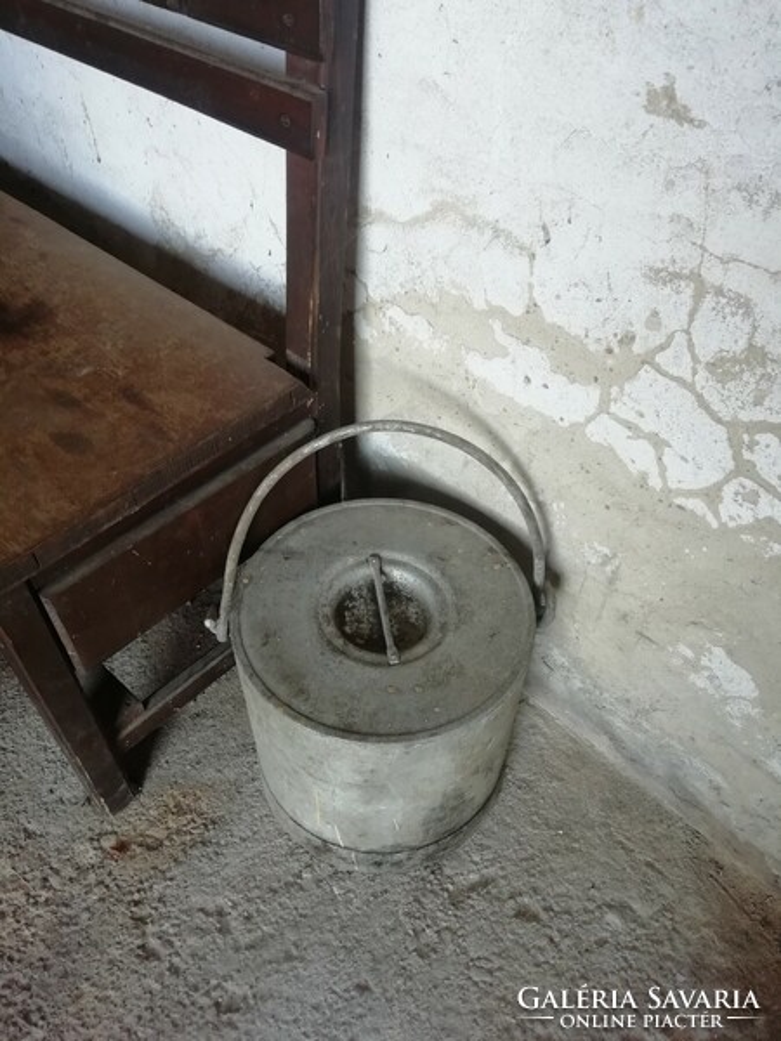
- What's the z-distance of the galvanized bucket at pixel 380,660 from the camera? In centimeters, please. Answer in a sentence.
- Seen from the camera, the galvanized bucket at pixel 380,660 lies at a depth of 102.0cm.
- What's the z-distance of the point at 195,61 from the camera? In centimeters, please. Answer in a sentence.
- Seen from the camera, the point at 195,61 lies at a depth of 96.3cm.
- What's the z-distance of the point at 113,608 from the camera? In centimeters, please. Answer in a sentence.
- Seen from the camera, the point at 113,608 lies at a depth of 102.1cm.
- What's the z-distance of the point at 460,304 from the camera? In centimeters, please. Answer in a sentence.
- Seen from the camera, the point at 460,304 lies at a depth of 105.0cm.
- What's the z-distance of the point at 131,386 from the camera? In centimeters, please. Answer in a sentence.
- Seen from the camera, the point at 131,386 lies at a depth of 104.5cm.
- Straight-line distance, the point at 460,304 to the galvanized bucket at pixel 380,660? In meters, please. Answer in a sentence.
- The distance separating the point at 460,304 and the galvanized bucket at pixel 380,660 is roughly 0.327m.
